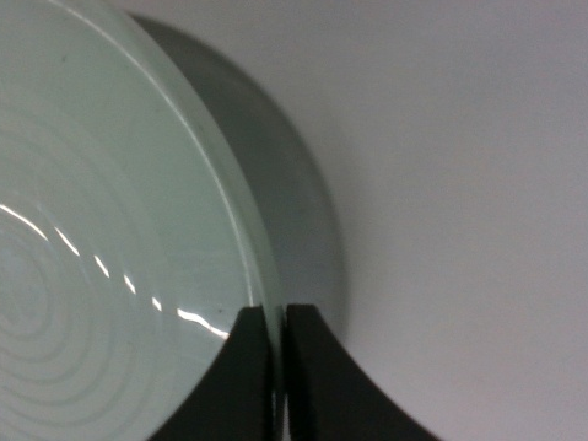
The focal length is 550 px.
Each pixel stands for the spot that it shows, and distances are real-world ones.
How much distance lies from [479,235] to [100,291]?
5.08 inches

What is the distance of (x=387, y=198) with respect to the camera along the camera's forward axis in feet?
0.617

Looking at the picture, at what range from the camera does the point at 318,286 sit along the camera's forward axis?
0.193 metres

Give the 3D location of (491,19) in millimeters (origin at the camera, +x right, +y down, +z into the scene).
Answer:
(61, -62, 177)

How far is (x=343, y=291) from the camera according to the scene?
0.193 meters

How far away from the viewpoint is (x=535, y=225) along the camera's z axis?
7.20 inches

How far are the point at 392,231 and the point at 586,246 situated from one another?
59 millimetres

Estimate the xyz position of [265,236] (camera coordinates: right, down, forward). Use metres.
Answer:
(-0.010, 0.006, 0.192)

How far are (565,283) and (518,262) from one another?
0.050 ft

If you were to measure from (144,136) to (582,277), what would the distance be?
0.479ft

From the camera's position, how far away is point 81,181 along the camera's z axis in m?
0.183

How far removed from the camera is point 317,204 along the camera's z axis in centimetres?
19.0

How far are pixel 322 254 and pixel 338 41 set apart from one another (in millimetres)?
71

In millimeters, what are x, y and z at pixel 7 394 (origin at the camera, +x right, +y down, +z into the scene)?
(-105, 64, 197)

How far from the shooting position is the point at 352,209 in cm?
19.0

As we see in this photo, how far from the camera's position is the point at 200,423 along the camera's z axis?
76mm

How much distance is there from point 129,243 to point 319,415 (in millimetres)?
123

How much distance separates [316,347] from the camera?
9.8cm
